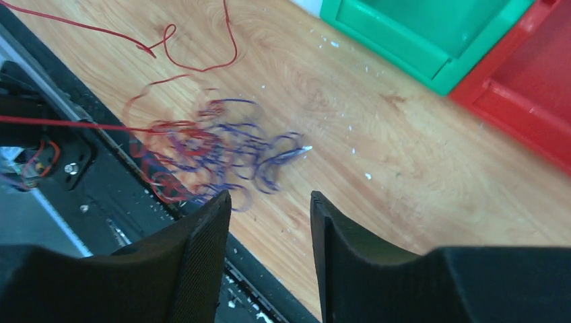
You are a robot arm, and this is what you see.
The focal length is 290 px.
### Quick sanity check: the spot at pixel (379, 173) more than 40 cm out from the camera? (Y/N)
N.

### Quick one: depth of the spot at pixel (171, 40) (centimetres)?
32.2

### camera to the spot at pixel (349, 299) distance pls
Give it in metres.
0.066

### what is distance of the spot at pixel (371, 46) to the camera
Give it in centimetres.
22.9

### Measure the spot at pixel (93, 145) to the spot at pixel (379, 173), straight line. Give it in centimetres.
33.8

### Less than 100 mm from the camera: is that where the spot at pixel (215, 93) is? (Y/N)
N.

